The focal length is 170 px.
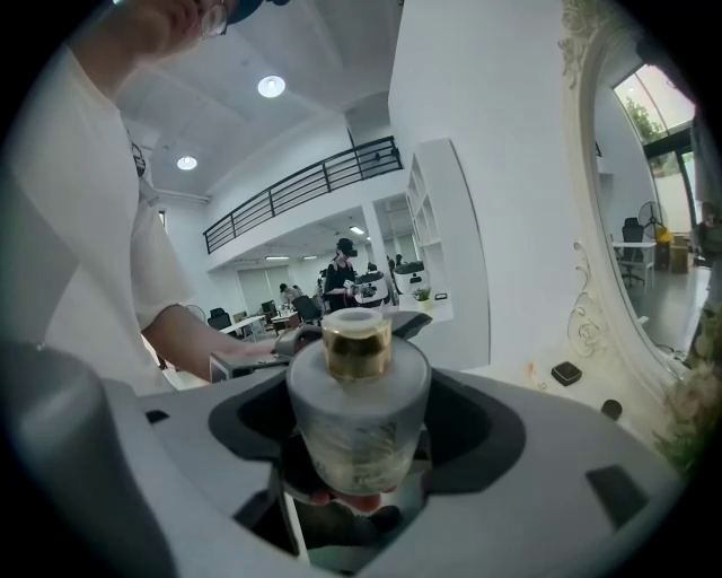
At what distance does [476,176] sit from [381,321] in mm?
1049

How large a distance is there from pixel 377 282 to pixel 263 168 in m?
4.246

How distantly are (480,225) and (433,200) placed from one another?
1.016ft

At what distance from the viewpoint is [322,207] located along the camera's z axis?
3.383m

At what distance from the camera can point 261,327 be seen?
3.839 m

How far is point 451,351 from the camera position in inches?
42.16

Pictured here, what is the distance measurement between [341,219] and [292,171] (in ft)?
5.504

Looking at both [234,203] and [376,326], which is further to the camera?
[234,203]

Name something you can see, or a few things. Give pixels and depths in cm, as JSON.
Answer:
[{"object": "bottle", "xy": [359, 418], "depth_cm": 5.3}]

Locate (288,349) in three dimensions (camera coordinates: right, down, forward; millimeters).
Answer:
(-65, 55, 140)

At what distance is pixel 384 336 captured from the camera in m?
0.062

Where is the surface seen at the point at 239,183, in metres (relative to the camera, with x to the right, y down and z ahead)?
(-3.442, -2.966, 3.766)

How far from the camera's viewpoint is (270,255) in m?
5.474

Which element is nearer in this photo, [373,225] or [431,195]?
[431,195]

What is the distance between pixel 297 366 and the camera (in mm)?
70

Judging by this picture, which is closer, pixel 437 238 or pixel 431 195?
pixel 431 195

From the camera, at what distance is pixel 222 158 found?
10.593 ft

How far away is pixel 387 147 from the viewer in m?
2.877
